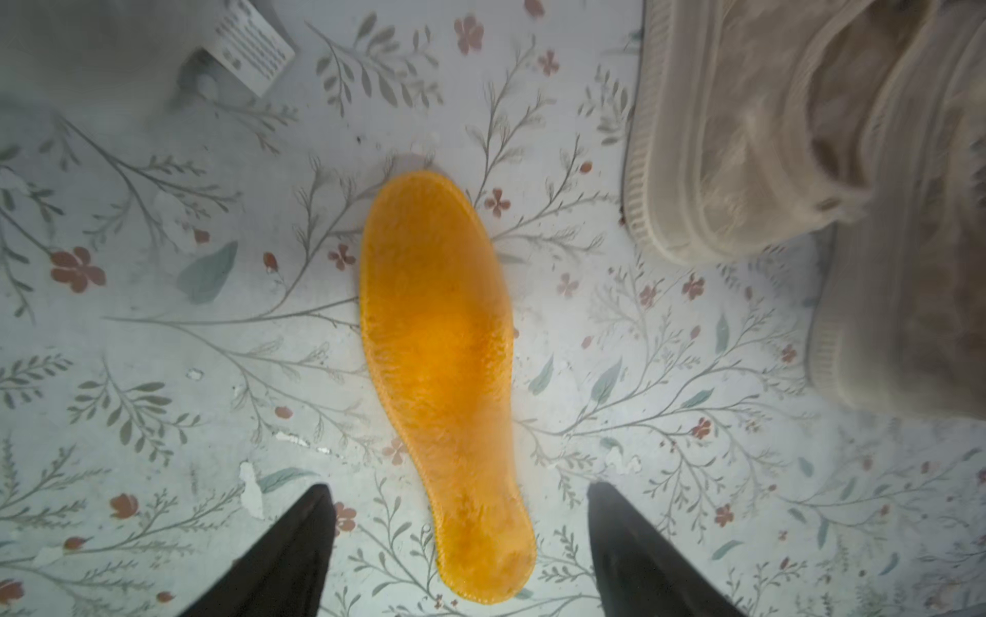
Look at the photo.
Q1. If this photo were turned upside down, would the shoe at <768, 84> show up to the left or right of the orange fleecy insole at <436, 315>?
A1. Left

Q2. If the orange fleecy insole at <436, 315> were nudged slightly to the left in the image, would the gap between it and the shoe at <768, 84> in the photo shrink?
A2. No

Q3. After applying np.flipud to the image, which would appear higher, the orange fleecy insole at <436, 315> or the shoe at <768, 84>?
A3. The orange fleecy insole

